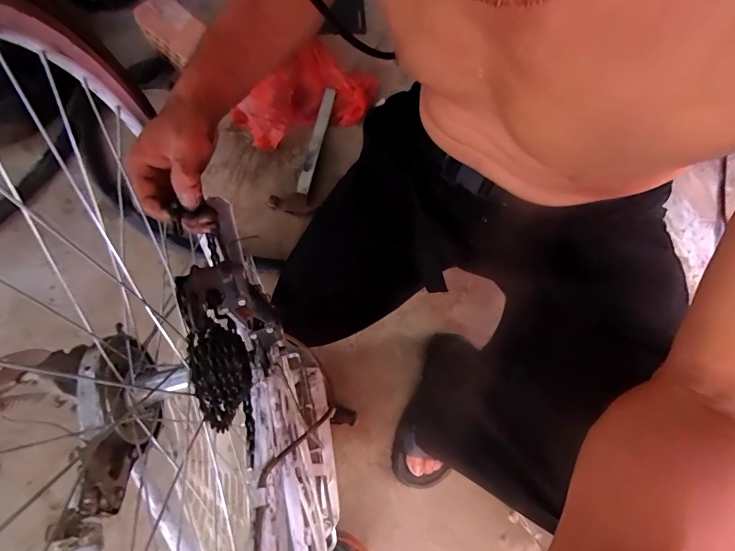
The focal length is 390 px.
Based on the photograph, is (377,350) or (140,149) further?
(377,350)

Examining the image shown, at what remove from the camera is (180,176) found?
35.5 cm

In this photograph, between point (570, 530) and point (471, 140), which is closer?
point (570, 530)

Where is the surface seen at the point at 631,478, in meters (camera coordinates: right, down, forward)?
(0.168, 0.129, 0.249)

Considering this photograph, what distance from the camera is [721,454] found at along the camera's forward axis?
0.761 ft

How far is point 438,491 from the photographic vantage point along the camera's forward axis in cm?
73.9

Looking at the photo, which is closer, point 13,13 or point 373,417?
point 13,13

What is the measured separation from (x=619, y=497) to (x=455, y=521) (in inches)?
23.00

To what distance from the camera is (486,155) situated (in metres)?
0.41

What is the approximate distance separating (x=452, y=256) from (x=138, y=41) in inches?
42.45

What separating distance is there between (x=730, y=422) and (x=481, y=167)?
1.005ft

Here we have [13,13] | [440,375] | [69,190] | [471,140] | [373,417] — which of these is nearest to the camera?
[13,13]

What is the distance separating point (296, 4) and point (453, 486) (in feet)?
2.63

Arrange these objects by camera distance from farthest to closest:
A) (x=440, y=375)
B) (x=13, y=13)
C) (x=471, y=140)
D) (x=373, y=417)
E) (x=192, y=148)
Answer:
(x=373, y=417) > (x=440, y=375) > (x=471, y=140) > (x=192, y=148) > (x=13, y=13)

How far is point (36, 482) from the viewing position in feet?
2.29

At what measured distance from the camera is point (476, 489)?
0.74m

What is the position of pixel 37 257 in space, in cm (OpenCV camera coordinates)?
(-68.0, -3.7, 80.7)

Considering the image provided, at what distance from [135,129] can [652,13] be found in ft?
1.51

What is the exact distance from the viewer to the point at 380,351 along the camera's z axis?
0.79 metres

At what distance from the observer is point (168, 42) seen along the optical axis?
856 mm

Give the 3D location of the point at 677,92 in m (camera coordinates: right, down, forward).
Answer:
(0.146, -0.086, 0.184)

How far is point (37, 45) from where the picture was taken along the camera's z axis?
271 millimetres
